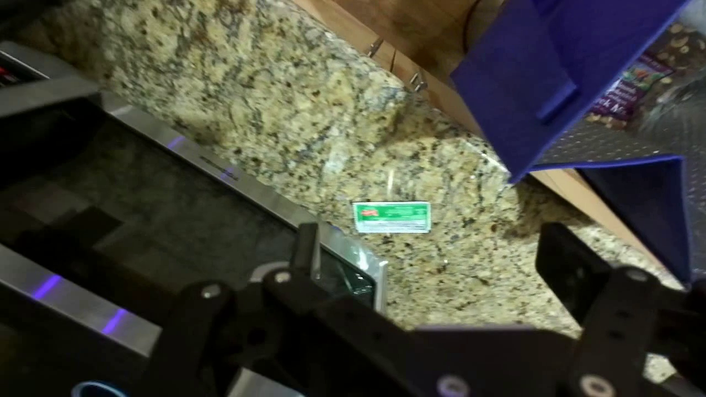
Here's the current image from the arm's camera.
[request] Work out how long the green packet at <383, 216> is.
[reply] 94 millimeters.
